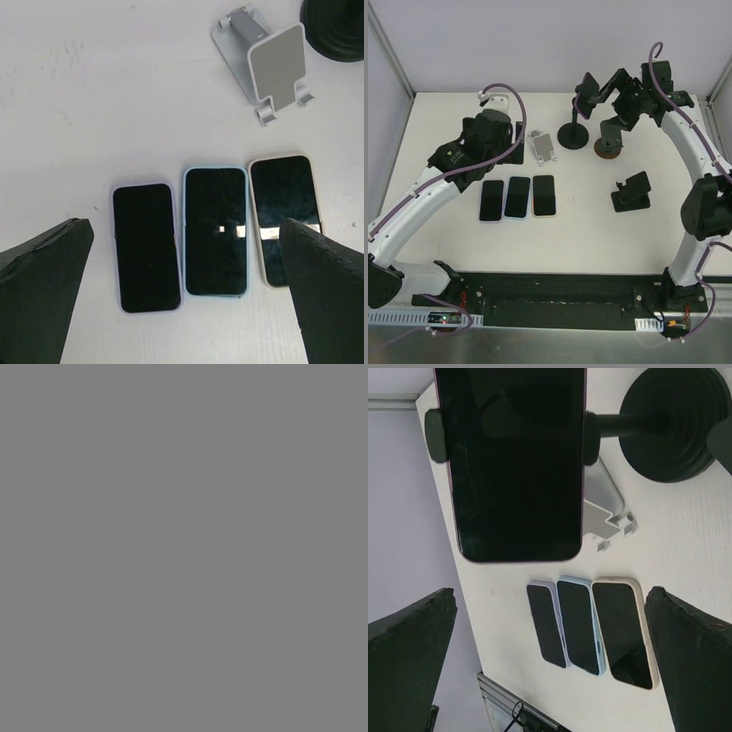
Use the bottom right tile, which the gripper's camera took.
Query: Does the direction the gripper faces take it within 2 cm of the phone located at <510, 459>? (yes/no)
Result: No.
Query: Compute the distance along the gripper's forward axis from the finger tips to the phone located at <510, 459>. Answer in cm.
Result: 6.3 cm.
